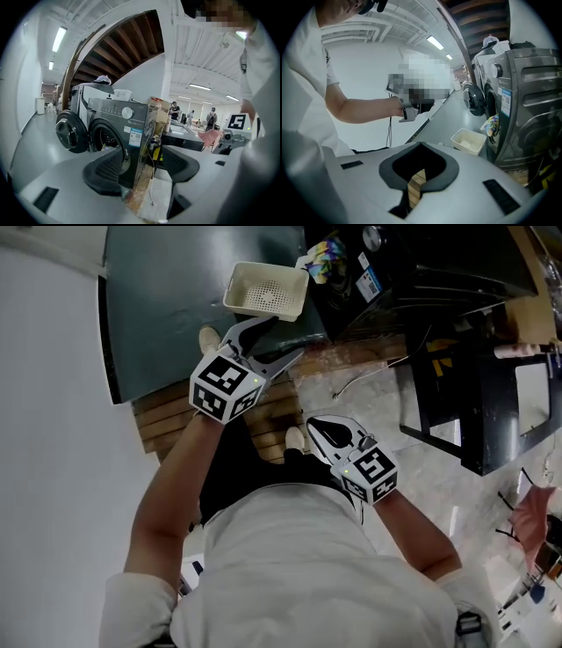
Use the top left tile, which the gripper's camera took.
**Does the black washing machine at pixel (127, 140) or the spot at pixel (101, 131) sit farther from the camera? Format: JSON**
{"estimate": "spot at pixel (101, 131)"}

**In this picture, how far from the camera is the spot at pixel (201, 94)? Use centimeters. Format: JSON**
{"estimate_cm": 342.7}

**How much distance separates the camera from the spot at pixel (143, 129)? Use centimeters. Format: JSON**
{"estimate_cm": 34.8}

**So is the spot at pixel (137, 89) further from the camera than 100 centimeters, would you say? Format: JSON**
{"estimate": true}

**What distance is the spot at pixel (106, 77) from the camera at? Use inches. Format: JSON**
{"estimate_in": 36.6}

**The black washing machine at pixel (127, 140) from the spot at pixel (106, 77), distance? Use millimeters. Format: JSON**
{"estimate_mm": 1042}

